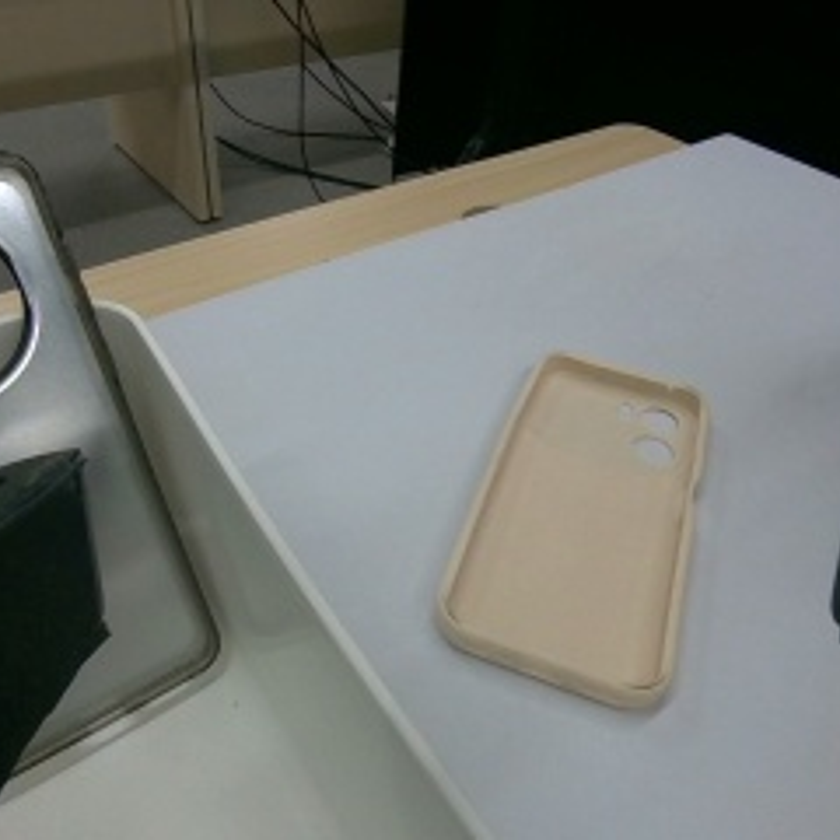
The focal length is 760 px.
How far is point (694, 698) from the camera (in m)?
0.252
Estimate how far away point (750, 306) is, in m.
0.435
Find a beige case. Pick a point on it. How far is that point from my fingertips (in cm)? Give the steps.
Where the fingertips would meet: pixel (469, 470), depth: about 11.4 cm
Beige case: pixel (561, 586), depth: about 28.1 cm
Forward = object depth - fingertip depth = 28.1 - 11.4 = 16.7 cm
Right of the fingertips: about 4.8 cm
Down from the fingertips: about 5.4 cm
Total distance = sqrt(forward^2 + right^2 + down^2) = sqrt(16.7^2 + 4.8^2 + 5.4^2) = 18.2 cm
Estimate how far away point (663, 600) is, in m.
0.281
